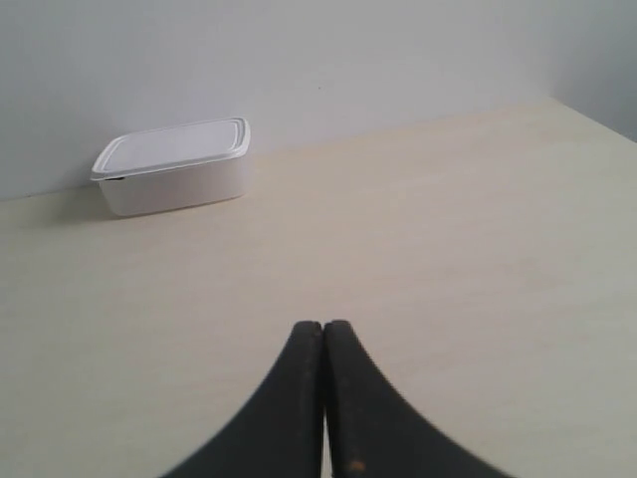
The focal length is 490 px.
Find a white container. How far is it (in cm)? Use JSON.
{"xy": [189, 164], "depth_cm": 58.6}
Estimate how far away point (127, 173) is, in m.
0.584
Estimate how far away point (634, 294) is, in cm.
38.7
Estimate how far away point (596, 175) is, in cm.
54.6
